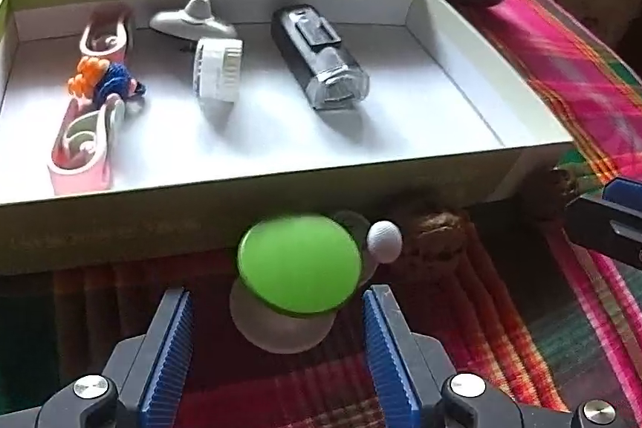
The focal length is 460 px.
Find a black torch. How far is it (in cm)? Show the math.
Position in the image: (322, 59)
Opposite edges: (293, 71), (342, 43)
Span in the image = √((342 − 293)² + (71 − 43)²) = 56 px
Actual span ≈ 2.7 cm
Distance = focal length × actual span ÷ span in the image = 460 × 2.7 ÷ 56 = 22.2 cm
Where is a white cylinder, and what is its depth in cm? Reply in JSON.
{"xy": [218, 67], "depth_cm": 18.2}
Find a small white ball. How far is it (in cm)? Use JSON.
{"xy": [383, 238], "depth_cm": 12.8}
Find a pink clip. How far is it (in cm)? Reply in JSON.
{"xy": [85, 152], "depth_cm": 14.7}
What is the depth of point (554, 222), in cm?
18.6
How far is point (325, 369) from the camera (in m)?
0.129
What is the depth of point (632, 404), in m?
0.127
